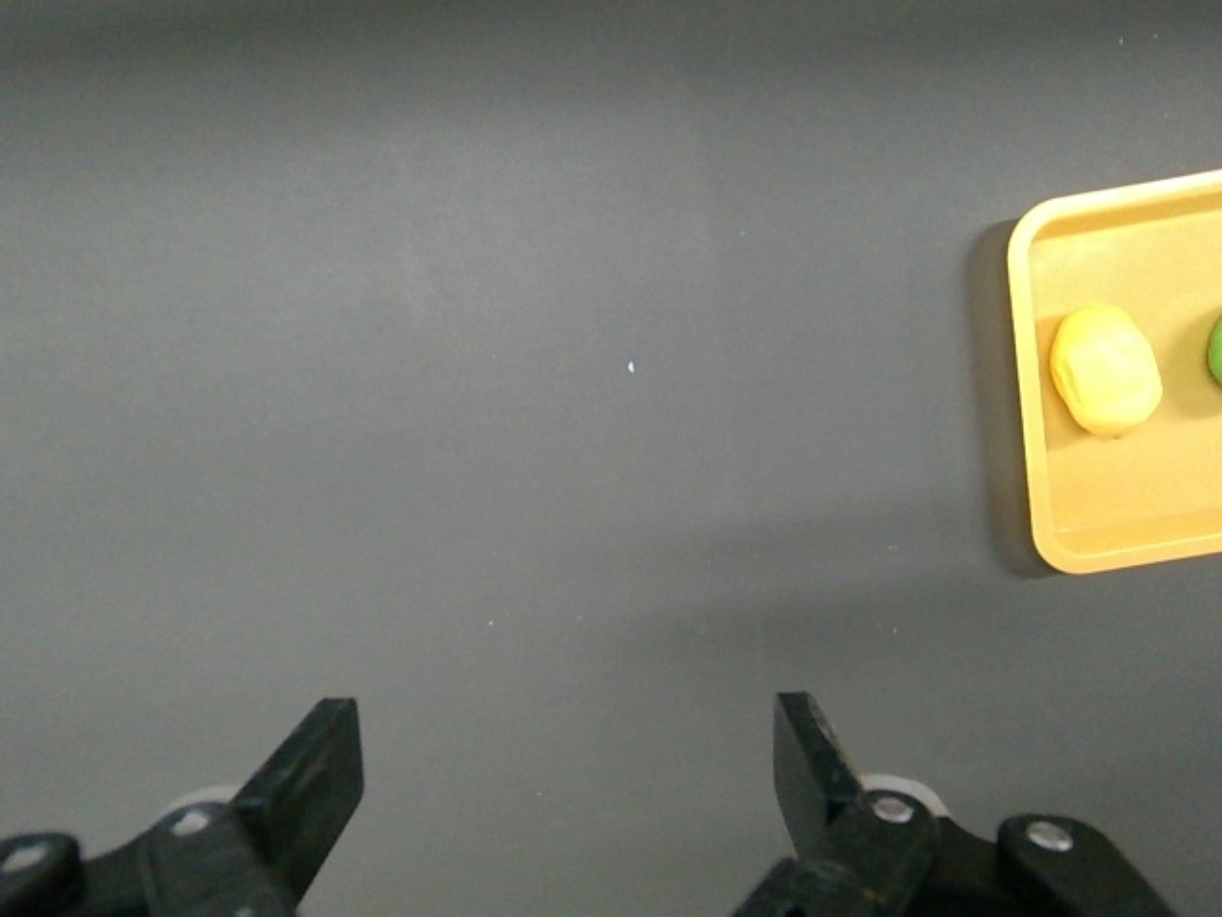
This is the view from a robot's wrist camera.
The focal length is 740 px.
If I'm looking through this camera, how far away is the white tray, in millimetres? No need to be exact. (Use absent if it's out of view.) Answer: absent
